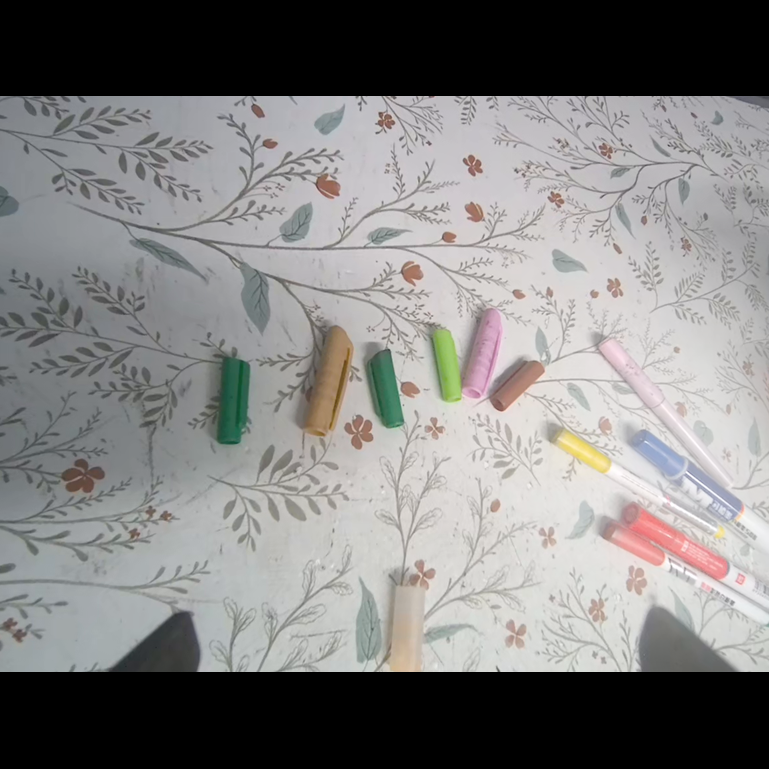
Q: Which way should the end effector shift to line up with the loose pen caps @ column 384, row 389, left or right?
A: Left
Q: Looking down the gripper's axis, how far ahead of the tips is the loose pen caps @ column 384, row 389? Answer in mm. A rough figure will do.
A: 162 mm
